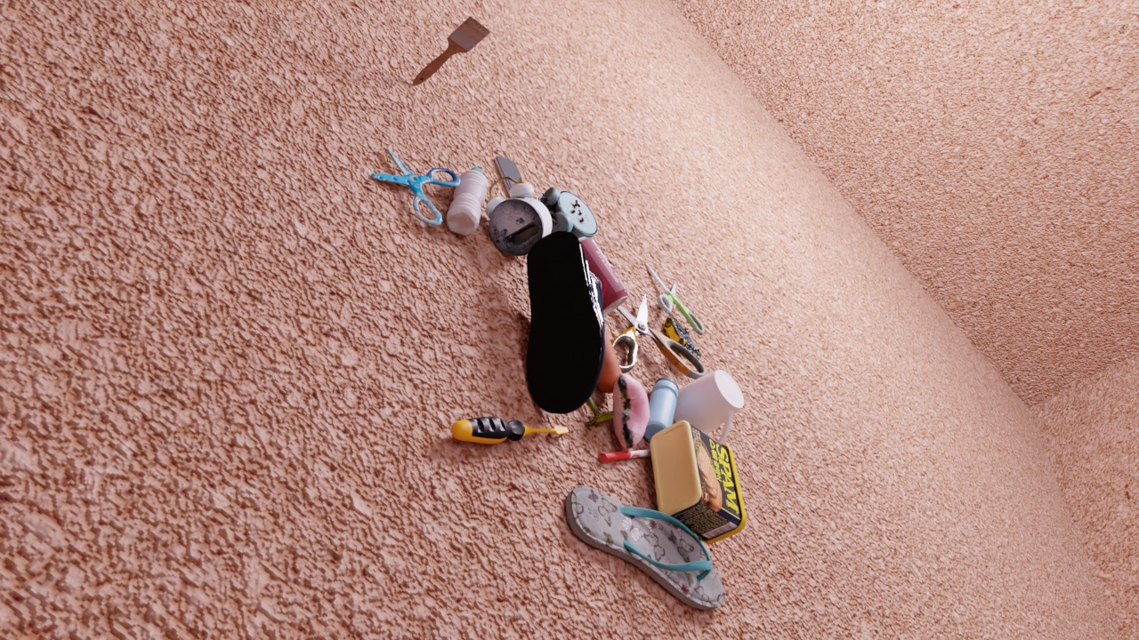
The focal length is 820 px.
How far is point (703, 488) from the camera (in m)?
1.07
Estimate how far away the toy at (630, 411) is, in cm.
111.9
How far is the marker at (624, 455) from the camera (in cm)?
110.6
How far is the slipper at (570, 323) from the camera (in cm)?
108.6
